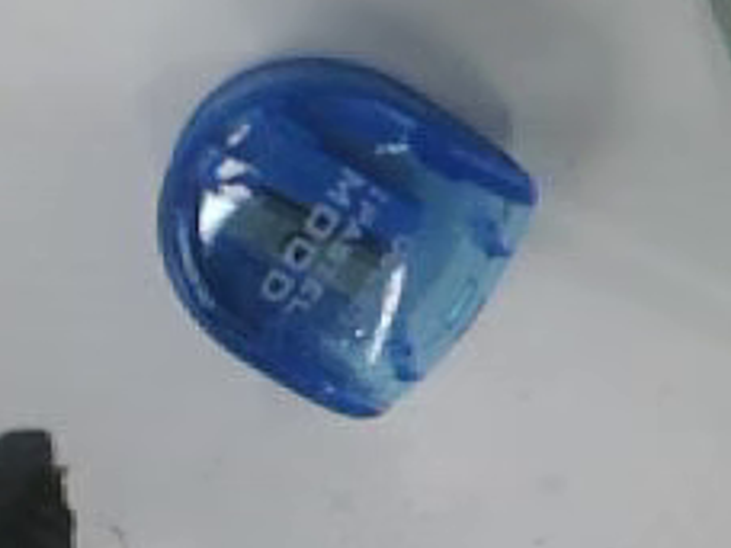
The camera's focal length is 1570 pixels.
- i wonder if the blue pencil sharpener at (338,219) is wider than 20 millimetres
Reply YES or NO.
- YES
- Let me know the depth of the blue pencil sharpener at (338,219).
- 17.8 centimetres
